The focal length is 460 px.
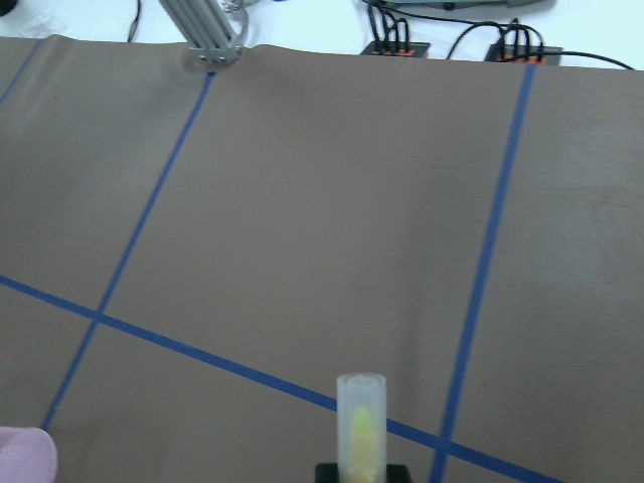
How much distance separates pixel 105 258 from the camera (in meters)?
0.568

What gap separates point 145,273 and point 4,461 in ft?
0.751

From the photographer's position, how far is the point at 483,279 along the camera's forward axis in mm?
426

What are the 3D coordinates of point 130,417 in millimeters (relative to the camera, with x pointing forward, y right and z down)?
(471, -195, 180)

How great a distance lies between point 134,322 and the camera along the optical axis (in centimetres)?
51.7

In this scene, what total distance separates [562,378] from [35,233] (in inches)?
25.22

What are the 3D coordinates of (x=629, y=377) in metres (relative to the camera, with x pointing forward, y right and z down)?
(0.362, 0.240, 0.108)

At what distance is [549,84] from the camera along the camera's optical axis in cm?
48.8

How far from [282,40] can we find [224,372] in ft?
1.879

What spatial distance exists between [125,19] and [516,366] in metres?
0.970

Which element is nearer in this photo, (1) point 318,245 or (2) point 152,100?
(1) point 318,245

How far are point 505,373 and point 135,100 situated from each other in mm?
601

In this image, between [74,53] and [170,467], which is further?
[74,53]

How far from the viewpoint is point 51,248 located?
1.970ft

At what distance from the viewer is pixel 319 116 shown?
0.561 meters

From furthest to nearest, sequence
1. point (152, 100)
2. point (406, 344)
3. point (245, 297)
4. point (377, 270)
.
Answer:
point (152, 100), point (245, 297), point (377, 270), point (406, 344)

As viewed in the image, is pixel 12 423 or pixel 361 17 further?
pixel 361 17

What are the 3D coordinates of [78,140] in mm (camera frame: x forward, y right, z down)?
(674, -354, -145)

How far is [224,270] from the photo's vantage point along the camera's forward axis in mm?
511

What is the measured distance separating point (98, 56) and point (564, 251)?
72.9cm

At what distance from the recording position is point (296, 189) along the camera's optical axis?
0.527 meters

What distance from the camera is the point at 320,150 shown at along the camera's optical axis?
53.9 centimetres

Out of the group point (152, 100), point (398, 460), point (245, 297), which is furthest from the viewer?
point (152, 100)
